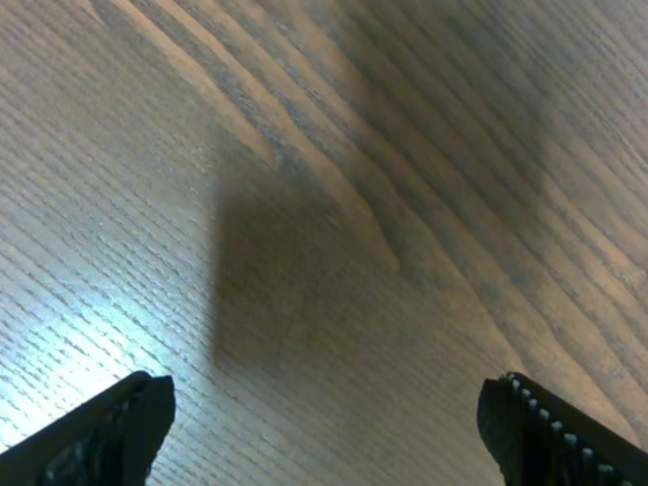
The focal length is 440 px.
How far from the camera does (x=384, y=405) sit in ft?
0.555

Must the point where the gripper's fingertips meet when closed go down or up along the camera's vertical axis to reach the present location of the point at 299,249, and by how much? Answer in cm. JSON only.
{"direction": "up", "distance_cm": 3.2}

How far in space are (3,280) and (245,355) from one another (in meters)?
0.084

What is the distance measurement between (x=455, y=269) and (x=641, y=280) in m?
0.090

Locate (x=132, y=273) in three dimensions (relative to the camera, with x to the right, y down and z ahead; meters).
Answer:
(-0.066, 0.011, 0.152)

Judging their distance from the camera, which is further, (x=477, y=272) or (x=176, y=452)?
(x=477, y=272)

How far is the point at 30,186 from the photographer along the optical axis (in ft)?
0.478

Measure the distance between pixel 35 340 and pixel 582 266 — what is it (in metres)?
0.212

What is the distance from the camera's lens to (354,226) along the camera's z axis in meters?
0.166

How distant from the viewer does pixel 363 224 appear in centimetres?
16.7

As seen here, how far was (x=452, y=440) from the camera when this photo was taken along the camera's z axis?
174mm

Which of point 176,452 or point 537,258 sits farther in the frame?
point 537,258

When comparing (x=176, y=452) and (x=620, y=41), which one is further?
(x=620, y=41)

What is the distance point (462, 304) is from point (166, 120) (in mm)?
131

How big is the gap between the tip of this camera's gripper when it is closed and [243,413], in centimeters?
7.6

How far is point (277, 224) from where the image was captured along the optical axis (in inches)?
6.34

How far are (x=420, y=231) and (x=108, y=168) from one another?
11.5cm

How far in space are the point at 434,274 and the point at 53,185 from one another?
0.140 metres

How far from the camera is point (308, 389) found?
0.164 metres

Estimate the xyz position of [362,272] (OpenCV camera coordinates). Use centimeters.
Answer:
(1.5, 1.1, 16.7)

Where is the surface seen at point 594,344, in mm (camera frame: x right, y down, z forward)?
(117, 44, 186)

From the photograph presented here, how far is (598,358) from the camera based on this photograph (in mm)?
187

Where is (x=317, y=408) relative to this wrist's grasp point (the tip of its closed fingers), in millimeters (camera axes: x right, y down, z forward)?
(-2, 28, 69)

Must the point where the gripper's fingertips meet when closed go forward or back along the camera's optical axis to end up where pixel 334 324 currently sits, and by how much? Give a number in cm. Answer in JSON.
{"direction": "forward", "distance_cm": 7.0}

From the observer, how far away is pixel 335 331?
0.542 feet
